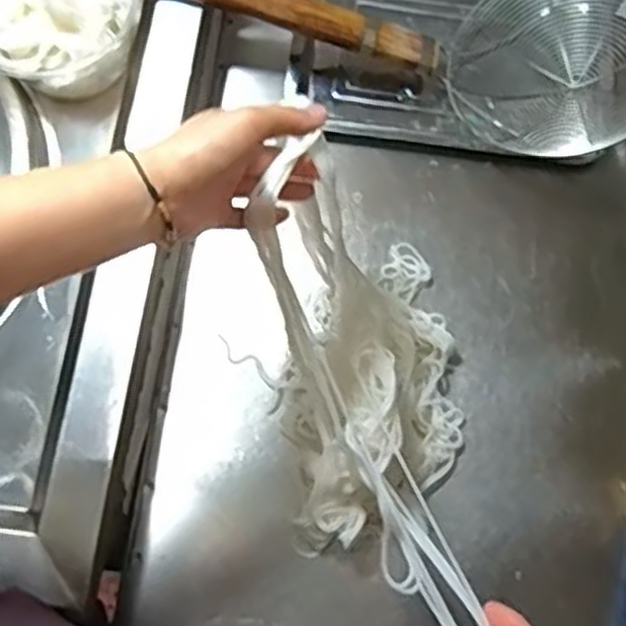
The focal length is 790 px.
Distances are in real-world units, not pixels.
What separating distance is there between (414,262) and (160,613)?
34.7 cm

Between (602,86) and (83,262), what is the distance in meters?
0.539

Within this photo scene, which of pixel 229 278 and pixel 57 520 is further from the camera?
pixel 229 278

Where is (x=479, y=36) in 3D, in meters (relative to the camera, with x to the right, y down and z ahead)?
(0.160, -0.265, 0.737)

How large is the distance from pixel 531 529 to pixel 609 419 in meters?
0.112

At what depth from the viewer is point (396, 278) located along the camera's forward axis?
68.4 cm

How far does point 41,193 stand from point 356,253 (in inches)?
14.13

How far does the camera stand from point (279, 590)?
629mm

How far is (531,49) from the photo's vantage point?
0.736 m

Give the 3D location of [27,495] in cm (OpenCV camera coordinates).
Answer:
(-20.5, 13.0, 58.0)

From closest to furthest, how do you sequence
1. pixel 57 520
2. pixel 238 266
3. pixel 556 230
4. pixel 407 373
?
pixel 57 520
pixel 407 373
pixel 556 230
pixel 238 266

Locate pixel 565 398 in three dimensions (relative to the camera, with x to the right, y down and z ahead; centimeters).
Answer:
(21.1, 7.0, 66.5)

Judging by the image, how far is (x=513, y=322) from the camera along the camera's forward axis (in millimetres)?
684

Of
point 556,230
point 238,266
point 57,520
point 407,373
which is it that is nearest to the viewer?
point 57,520

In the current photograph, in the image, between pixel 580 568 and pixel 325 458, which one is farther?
pixel 580 568

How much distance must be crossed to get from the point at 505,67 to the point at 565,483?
15.19 inches

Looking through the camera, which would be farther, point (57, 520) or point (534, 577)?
point (534, 577)

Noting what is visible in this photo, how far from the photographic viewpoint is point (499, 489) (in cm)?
64.8

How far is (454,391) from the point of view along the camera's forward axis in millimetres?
662

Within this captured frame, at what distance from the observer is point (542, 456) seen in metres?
0.654

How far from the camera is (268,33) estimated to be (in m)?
0.757

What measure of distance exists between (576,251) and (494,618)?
1.130 ft

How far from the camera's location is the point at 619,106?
27.34 inches
